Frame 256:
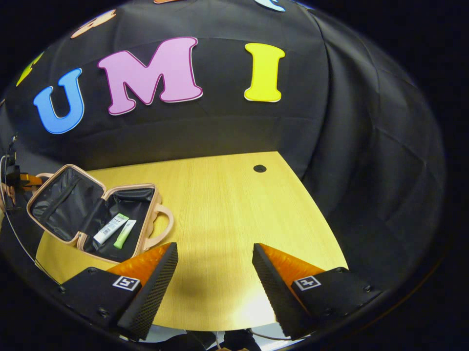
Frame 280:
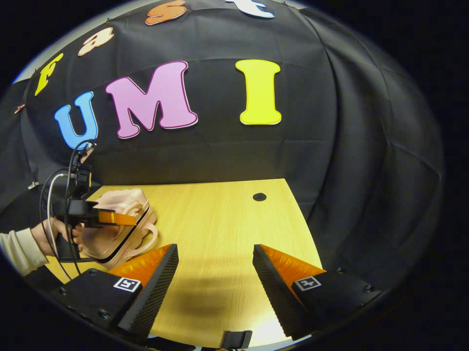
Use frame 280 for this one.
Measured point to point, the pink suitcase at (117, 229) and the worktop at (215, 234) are 29.7 centimetres apart.
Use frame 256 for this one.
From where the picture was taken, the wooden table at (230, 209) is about 49.4 centimetres away.
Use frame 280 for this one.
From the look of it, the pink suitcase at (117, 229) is 31.4 centimetres from the camera.
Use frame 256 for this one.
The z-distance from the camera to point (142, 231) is 32.0 centimetres.
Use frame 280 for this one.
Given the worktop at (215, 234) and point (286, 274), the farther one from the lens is the worktop at (215, 234).
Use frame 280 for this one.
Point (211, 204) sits 60.9 centimetres from the camera.
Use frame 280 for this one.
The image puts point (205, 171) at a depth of 70.1 centimetres.
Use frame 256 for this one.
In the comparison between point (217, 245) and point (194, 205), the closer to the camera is point (217, 245).
